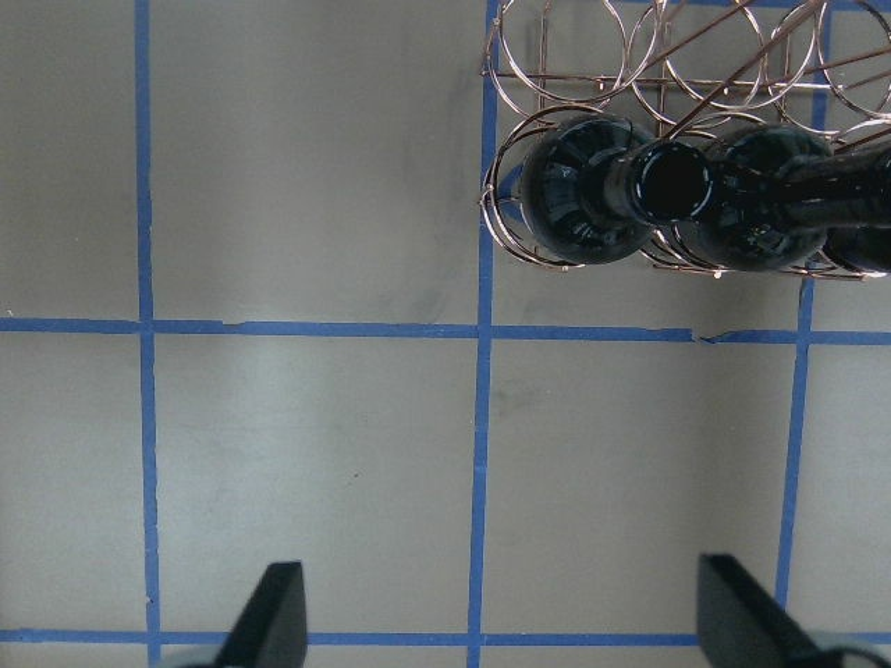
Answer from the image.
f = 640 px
(1) Could you tell me the side and height adjustment to line the gripper up with the end bottle seen at (592, 188)? Tell me briefly.
Solution: It needs 1.9 inches right and 4.3 inches up.
(2) How far does the arm still need to advance before the fingertips are even with the end bottle seen at (592, 188)? Tell me briefly.
Solution: About 4.8 inches along the axis.
